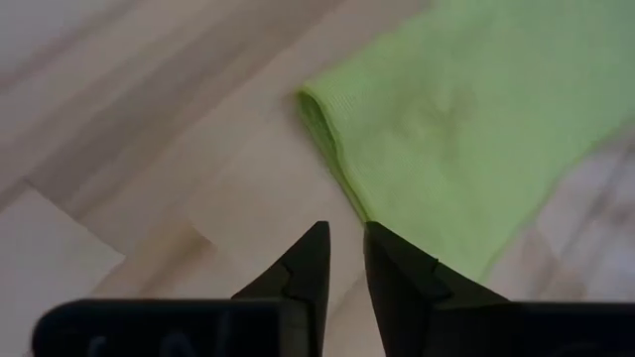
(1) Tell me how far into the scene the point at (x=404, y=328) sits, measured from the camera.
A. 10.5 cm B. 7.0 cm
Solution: B
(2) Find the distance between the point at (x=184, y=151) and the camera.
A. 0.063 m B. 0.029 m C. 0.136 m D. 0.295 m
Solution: C
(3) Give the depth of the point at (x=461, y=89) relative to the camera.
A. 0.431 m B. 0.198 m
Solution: B
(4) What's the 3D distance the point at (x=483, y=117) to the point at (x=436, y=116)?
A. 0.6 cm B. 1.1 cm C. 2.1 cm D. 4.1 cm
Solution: D
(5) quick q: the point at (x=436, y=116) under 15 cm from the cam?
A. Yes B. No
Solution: B
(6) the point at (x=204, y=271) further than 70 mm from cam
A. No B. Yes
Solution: B
